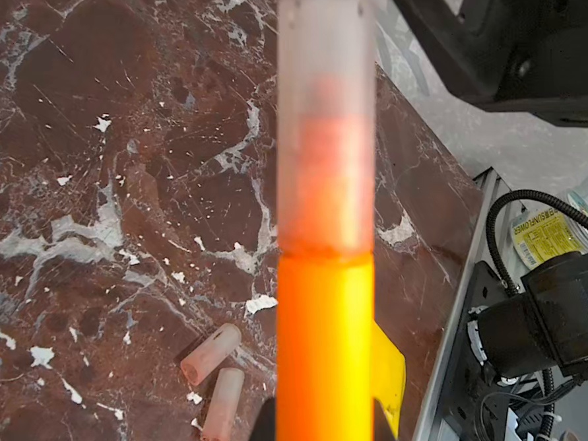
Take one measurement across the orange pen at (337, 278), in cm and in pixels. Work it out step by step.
Actual size ≈ 1.4 cm
Edges: (278, 278), (373, 278)
Size in pixels = 373 - 278 = 95 px
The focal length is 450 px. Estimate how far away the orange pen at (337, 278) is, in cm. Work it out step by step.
Distance = focal length · actual size / size in pixels = 450 · 1.4 / 95 = 6.6 cm
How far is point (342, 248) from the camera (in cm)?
6.1
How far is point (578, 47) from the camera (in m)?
0.122
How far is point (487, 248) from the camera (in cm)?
55.4
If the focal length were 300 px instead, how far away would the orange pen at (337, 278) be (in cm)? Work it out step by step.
Distance = focal length · actual size / size in pixels = 300 · 1.4 / 95 = 4.4 cm
